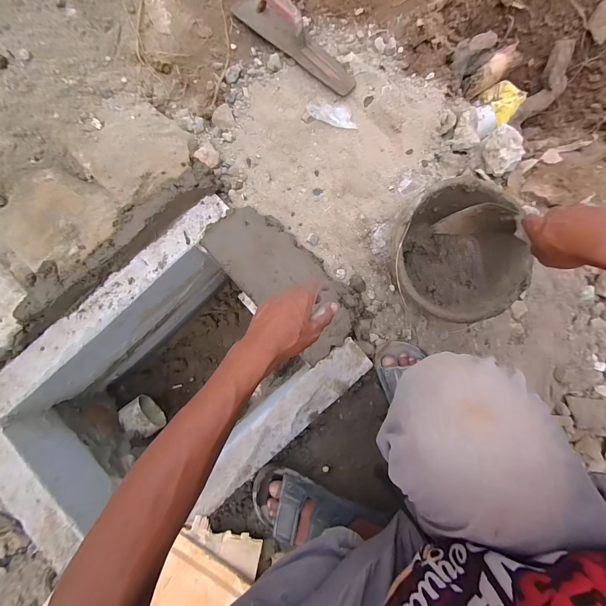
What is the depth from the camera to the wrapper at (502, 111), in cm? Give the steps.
Opposite edges: (476, 127), (526, 93)
True size across the line of sight ≈ 15.8 cm
Apparent size = sqrt((526 - 476)^2 + (127 - 93)^2) = 60 px
Focal length ≈ 300 px
Depth = focal length * true size / apparent size = 300 * 15.8 / 60 = 79.0 cm
